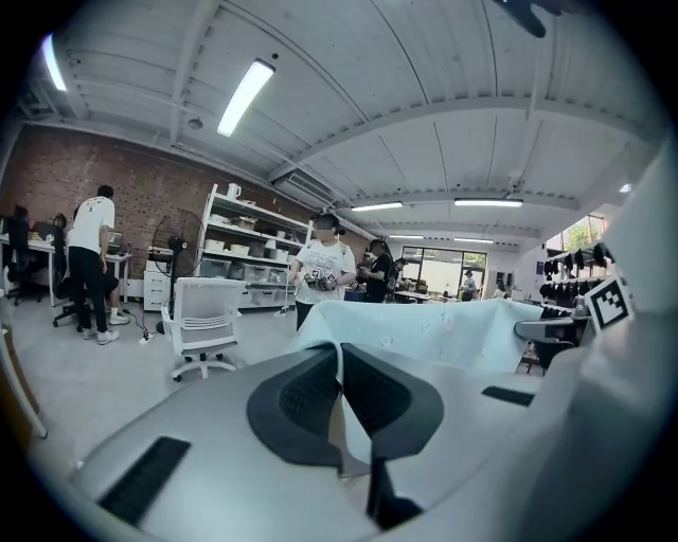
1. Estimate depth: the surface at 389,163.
~234.4 cm
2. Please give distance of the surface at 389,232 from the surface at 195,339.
~553.6 cm
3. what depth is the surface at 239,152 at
~236.0 cm
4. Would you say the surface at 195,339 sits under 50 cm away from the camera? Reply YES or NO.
NO
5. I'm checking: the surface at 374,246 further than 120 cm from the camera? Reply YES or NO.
YES
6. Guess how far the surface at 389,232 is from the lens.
~530.3 cm
